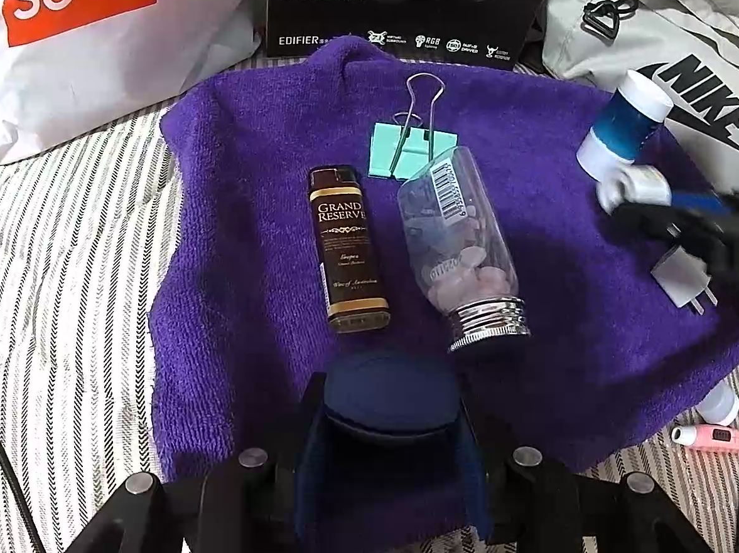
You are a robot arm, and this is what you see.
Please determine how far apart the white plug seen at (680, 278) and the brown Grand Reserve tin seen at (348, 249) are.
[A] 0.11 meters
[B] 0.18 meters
[B]
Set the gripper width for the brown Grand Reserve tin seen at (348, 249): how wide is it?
0.02 meters
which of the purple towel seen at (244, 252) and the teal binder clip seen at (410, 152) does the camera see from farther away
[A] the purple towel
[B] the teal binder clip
[B]
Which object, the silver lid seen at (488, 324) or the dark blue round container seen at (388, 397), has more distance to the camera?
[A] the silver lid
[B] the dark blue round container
[A]
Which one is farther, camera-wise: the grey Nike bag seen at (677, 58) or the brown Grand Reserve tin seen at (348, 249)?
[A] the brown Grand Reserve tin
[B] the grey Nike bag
[B]
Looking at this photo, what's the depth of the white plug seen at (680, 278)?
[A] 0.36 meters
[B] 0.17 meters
[B]
